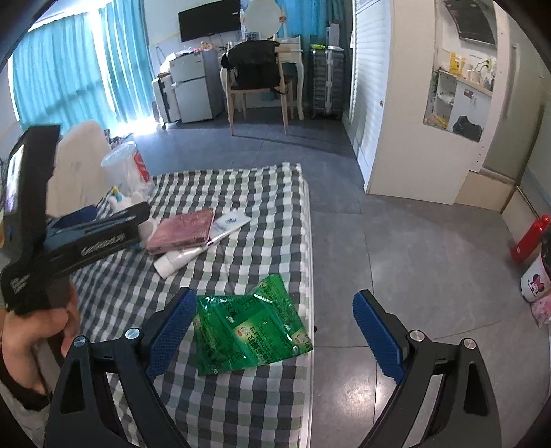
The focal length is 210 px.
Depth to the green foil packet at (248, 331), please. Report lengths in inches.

5.7 inches.

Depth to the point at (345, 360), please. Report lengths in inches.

21.7 inches.

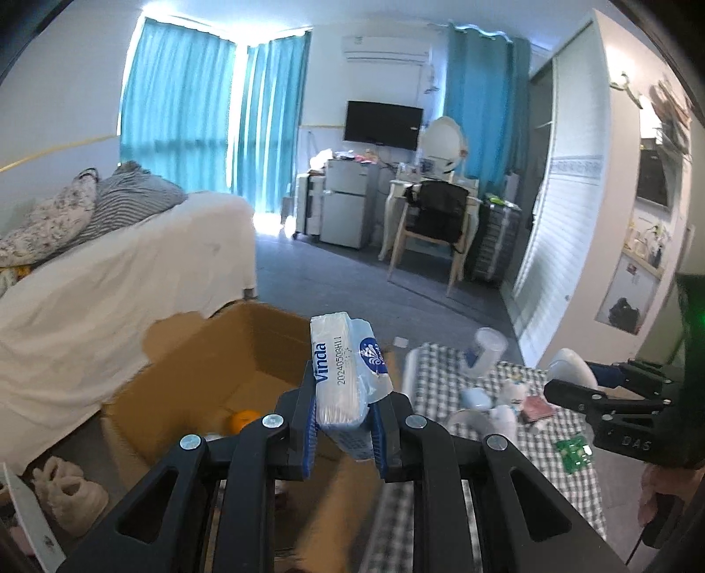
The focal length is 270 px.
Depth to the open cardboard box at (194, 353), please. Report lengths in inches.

12.8 inches.

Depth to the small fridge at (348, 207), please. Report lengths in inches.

91.3 inches.

